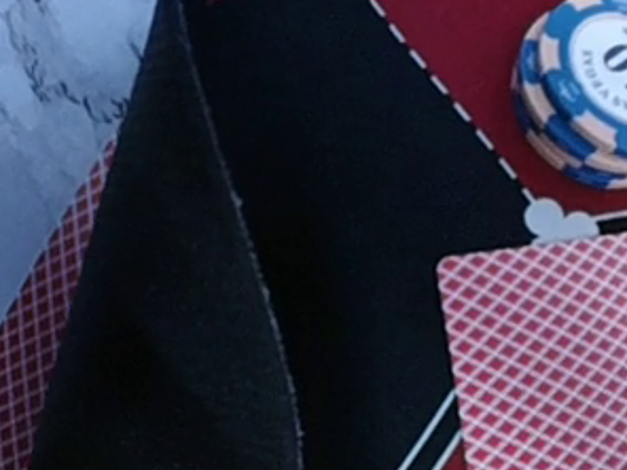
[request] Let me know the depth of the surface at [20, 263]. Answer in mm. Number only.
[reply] 137
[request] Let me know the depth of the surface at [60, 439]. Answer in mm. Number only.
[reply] 118
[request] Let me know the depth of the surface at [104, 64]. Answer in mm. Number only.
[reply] 154
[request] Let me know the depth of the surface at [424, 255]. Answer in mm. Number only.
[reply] 137
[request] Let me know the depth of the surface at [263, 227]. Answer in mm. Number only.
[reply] 138
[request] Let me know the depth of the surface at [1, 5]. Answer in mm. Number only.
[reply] 160
